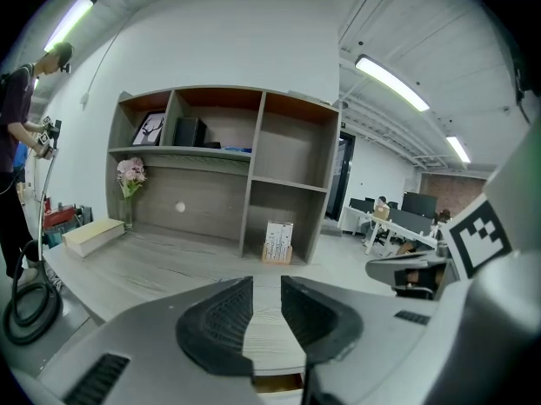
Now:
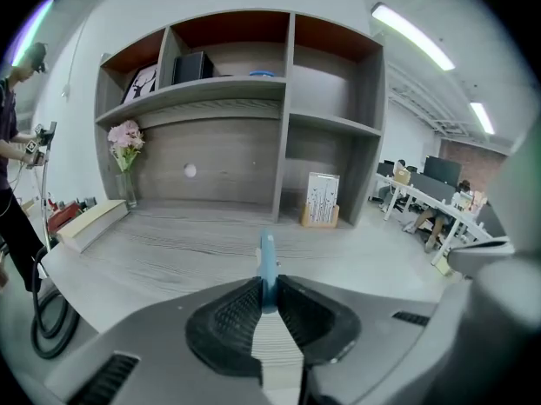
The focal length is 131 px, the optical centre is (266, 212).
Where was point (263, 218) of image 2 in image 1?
[232, 252]
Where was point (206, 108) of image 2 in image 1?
[197, 161]
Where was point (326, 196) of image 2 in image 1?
[282, 239]
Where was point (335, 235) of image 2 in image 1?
[289, 269]
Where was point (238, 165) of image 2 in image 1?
[218, 208]
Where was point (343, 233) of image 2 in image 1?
[297, 268]
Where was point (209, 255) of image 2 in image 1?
[185, 275]
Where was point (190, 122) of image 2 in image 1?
[184, 169]
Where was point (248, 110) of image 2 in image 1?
[228, 168]
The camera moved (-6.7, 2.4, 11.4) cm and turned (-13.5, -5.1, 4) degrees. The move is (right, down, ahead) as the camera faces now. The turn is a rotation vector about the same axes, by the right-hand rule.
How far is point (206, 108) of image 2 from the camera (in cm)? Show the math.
Same point in image 1: (197, 161)
Lens distortion: too large to triangulate
Depth by eye ≈ 30.6 cm
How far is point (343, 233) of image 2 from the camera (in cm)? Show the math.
Same point in image 1: (297, 268)
Lens distortion: too large to triangulate
Depth by eye ≈ 32.9 cm
